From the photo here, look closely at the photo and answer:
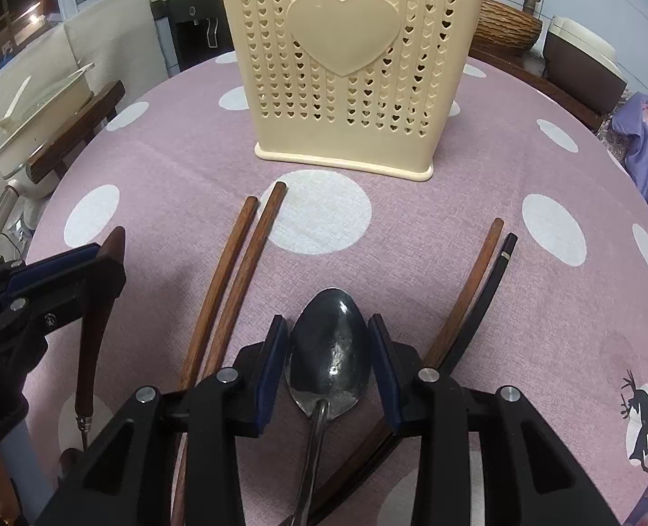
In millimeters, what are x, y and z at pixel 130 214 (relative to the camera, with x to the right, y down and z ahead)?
(-148, -35, 174)

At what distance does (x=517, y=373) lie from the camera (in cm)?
11.3

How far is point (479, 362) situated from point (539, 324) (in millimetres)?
50

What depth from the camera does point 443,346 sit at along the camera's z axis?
4.73 inches

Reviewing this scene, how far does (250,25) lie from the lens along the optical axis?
4.25 inches

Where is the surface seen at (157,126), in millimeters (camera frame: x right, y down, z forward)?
(-184, -148, 241)

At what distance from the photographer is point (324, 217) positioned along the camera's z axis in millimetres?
166

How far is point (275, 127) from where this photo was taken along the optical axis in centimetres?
17.3

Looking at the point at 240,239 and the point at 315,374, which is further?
the point at 240,239

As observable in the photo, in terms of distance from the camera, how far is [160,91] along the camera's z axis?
0.302 metres

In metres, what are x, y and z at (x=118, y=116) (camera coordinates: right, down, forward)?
(-0.296, -0.206, 0.277)

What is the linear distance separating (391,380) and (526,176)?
0.224 m

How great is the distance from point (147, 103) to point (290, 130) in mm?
278

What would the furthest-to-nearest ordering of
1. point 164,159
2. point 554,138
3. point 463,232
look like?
point 554,138, point 164,159, point 463,232

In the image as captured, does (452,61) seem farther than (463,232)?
No

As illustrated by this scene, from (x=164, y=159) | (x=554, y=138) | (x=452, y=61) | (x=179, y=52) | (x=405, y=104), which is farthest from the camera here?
(x=179, y=52)

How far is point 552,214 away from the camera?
6.62 inches

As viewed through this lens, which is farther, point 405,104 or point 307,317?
point 405,104

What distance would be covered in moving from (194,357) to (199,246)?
0.226 feet

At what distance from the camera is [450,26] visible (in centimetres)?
8.8

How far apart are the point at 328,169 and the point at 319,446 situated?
16.9 centimetres

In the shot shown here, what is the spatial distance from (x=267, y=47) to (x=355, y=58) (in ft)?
0.165

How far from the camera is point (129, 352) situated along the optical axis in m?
0.122
